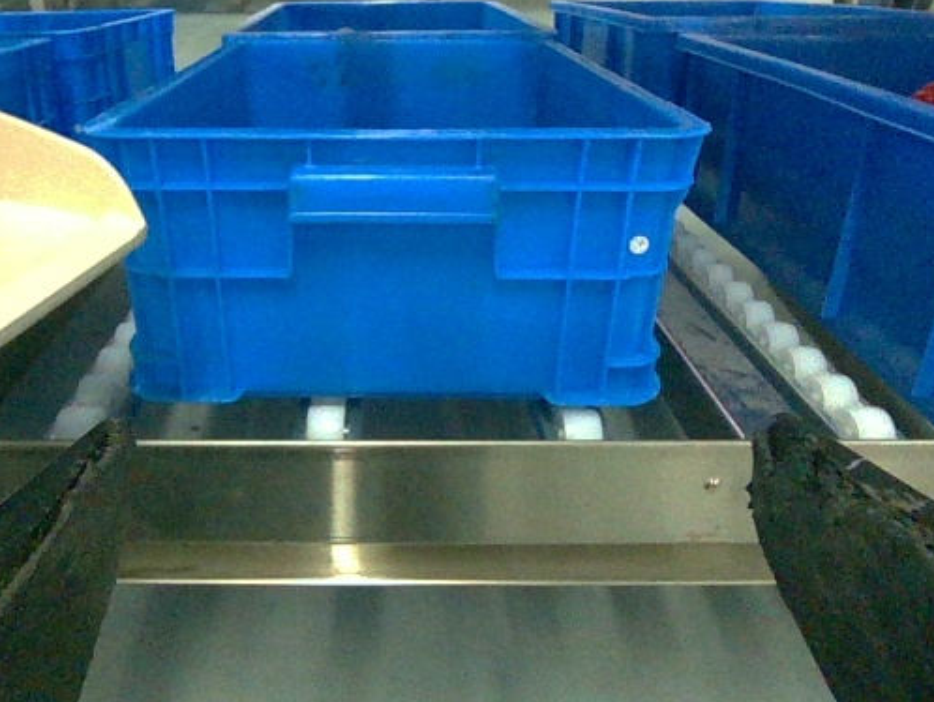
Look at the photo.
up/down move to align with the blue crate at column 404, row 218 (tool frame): Down 9 centimeters.
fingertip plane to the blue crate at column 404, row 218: 26 centimeters.
